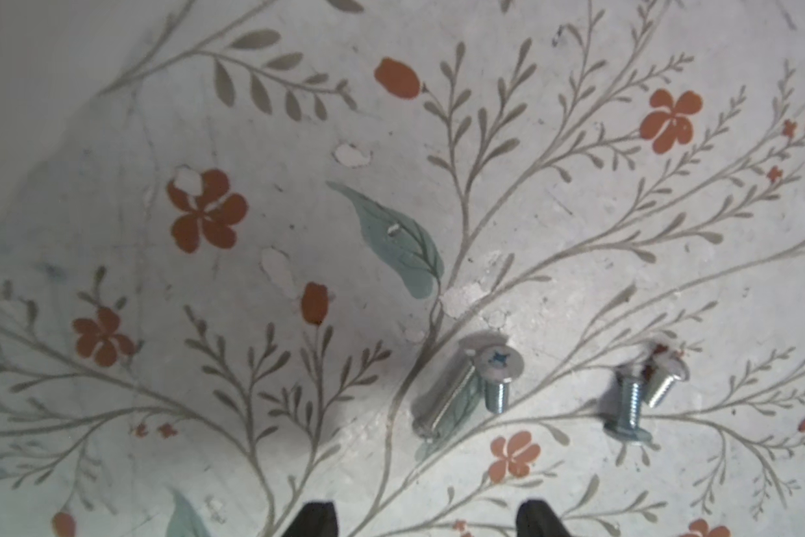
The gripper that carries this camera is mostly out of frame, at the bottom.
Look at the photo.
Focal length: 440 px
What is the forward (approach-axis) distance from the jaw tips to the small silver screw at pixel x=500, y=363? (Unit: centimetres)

Approx. 2.9 cm.

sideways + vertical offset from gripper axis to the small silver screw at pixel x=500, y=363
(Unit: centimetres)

Right: 1.6 cm, then up: 1.9 cm.

